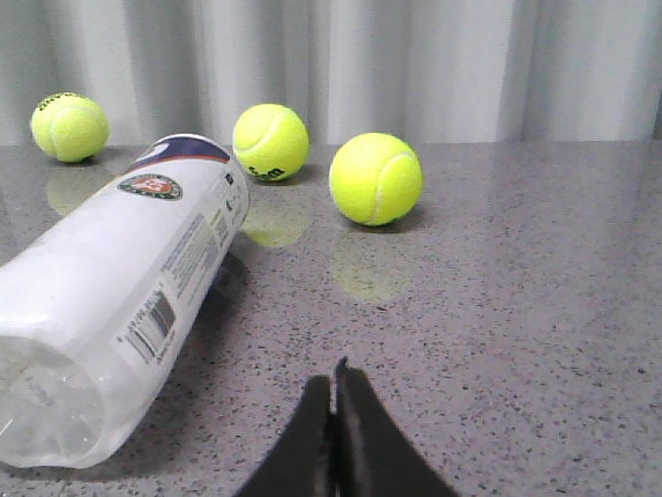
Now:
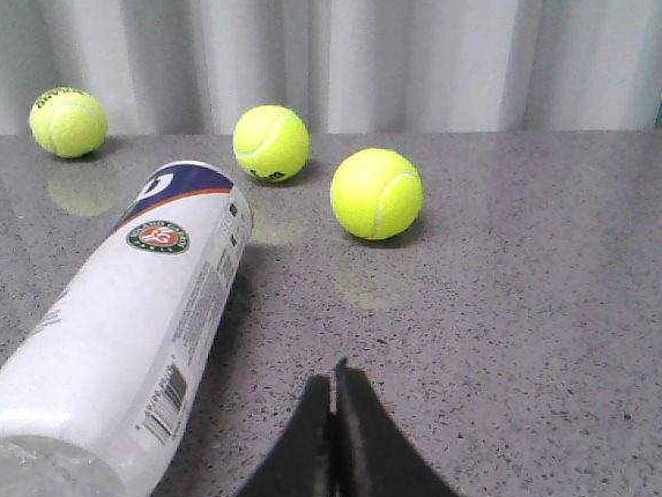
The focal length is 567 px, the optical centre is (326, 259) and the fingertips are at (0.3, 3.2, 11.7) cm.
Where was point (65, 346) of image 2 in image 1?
[48, 260]
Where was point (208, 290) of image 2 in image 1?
[201, 239]
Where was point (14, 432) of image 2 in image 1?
out of view
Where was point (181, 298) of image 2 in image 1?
[172, 236]
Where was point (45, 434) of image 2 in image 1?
[18, 334]
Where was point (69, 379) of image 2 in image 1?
[49, 286]
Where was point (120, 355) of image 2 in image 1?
[105, 271]
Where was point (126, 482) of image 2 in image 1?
[106, 398]
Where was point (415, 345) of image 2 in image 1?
[416, 311]
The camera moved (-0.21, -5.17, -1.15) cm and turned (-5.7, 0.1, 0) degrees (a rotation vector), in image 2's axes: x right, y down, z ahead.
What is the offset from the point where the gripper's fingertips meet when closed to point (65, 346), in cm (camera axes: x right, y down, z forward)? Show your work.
Match in image 1: (48, 260)
Lens distortion: small
With the camera's turn undone = (48, 260) rotated by (5.7, -0.1, 0) degrees = (45, 203)
Parallax in y = 203 − 346 = -143 px
Pixels from centre = 203 − 259 = -56 px
Depth = (focal length × move down − pixels from centre × move ahead) ÷ parallax = (567 × (-5.17) − (-56) × (-1.15)) ÷ (-143) = (-2931.39 − 64.4) ÷ (-143) = -2995.79 ÷ (-143) = 20.9 cm
Right of the camera = (x − centre x) × depth ÷ focal length = (65 − 326) × 20.9 ÷ 567 = -9.6 cm
Down from the camera = (y − centre y) × depth ÷ focal length = (346 − 259) × 20.9 ÷ 567 = 3.2 cm
Offset = (right, down, depth) − fingertips = (-9.6, 3.2, 20.9) − (0.3, 3.2, 11.7) = (-9.9, 0.0, 9.2) cm
If I closed now, would that point be between the fingertips? no
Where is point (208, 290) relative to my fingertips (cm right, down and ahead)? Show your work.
Match in image 1: (201, 239)
Lens distortion: small
With the camera's turn undone = (201, 239) rotated by (5.7, -0.1, 0) degrees = (199, 182)
Parallax in y = 182 − 290 = -108 px
Pixels from centre = 182 − 259 = -77 px
Depth = (focal length × move down − pixels from centre × move ahead) ÷ parallax = (567 × (-5.17) − (-77) × (-1.15)) ÷ (-108) = (-2931.39 − 88.55) ÷ (-108) = -3019.94 ÷ (-108) = 28.0 cm
Right of the camera = (x − centre x) × depth ÷ focal length = (208 − 326) × 28.0 ÷ 567 = -5.8 cm
Down from the camera = (y − centre y) × depth ÷ focal length = (290 − 259) × 28.0 ÷ 567 = 1.5 cm
Offset = (right, down, depth) − fingertips = (-5.8, 1.5, 28.0) − (0.3, 3.2, 11.7) = (-6.1, -1.7, 16.3) cm
If I closed now, would that point be between the fingertips? no
